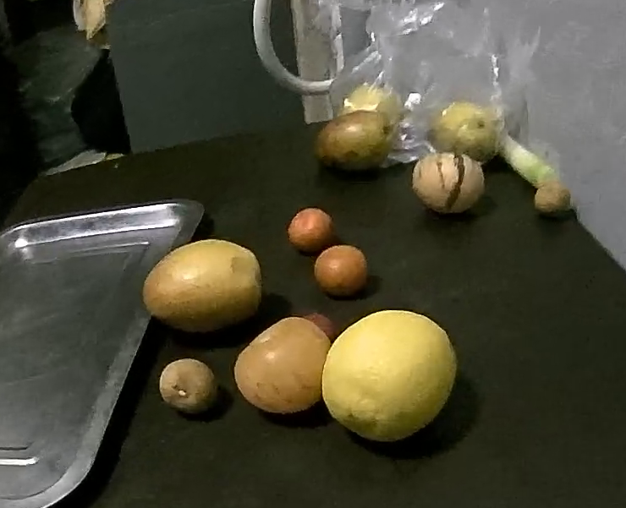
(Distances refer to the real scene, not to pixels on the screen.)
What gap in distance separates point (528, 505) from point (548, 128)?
32.9 cm

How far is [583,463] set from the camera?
0.827 feet

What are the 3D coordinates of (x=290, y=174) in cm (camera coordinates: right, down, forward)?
(-2.0, -7.1, 56.0)

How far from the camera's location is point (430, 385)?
256 millimetres

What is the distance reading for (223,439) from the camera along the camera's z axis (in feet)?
0.969

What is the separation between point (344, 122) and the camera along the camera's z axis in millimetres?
523

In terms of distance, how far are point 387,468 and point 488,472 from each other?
0.045 m

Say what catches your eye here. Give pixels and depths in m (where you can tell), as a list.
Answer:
- clear plastic bag [421, 34]
- black table [548, 473]: 0.251 m
- orange-brown fruit [283, 365]: 0.283 m
- small brown fruit [189, 385]: 0.300 m
- large mango [201, 285]: 0.341 m

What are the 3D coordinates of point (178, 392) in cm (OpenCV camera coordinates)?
(-6.6, 6.6, 30.0)

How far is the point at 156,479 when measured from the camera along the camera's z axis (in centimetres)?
27.9

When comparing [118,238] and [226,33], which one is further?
[226,33]

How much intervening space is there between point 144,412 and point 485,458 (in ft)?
0.580

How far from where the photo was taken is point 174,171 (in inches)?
23.80

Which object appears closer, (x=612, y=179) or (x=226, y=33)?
(x=612, y=179)

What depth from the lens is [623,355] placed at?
31.1 centimetres

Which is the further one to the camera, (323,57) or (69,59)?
(69,59)

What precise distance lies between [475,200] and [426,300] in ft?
0.381

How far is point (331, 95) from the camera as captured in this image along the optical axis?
0.595 meters
